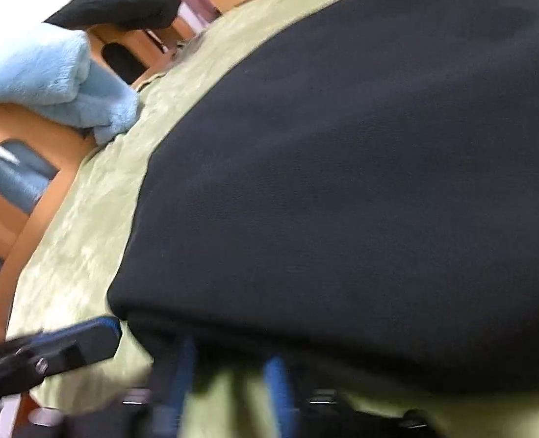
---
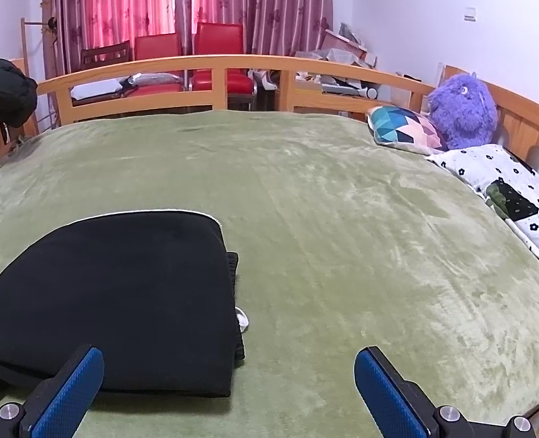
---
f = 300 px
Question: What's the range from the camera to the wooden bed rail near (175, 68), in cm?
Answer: About 103.6 cm.

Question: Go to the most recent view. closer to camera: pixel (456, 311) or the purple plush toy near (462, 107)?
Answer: Pixel (456, 311).

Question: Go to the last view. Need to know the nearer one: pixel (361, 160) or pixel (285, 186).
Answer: Pixel (285, 186).

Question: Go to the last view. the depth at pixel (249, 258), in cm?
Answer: About 45.3 cm.

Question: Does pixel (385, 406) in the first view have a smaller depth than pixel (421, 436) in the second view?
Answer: No.

